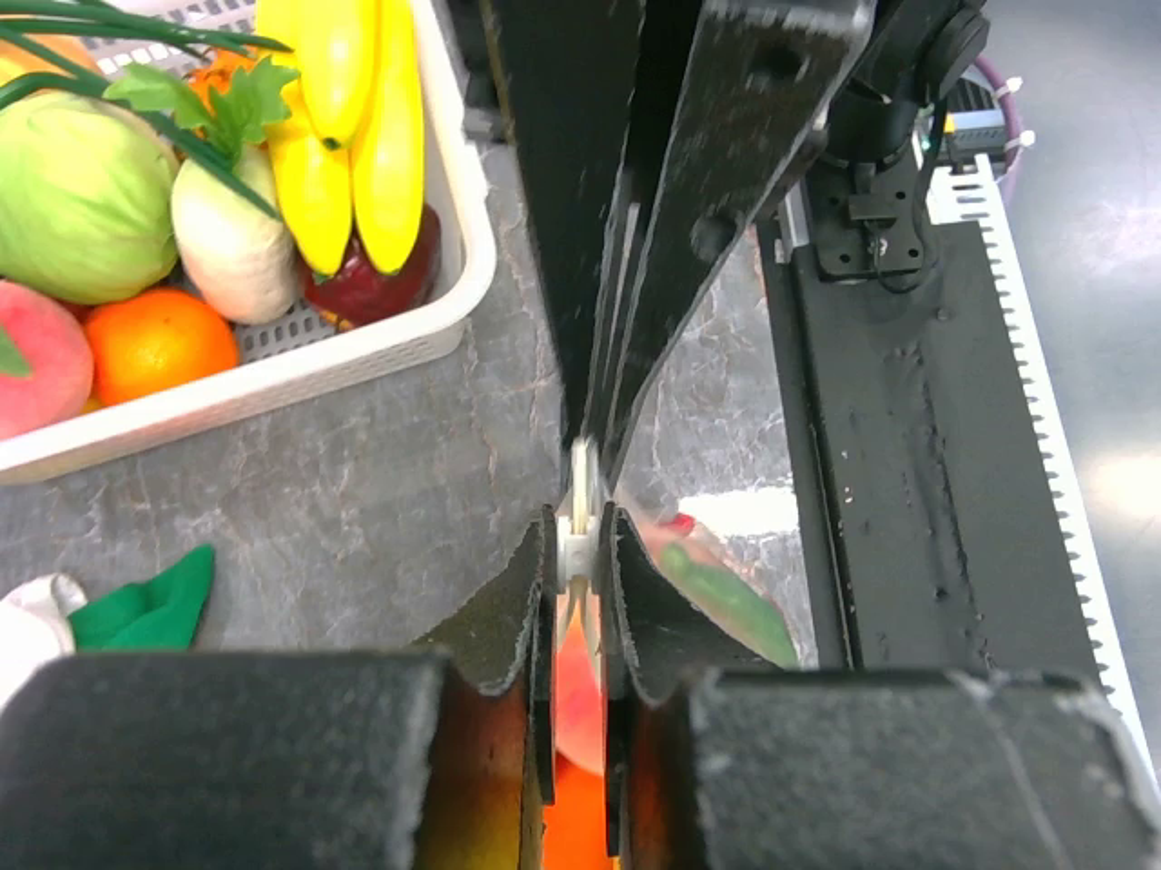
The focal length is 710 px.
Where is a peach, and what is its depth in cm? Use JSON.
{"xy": [46, 334], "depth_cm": 31.3}
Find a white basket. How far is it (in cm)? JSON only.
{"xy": [296, 357], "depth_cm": 31.4}
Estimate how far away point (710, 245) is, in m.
0.13
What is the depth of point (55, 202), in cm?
31.1
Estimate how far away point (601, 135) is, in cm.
11.0
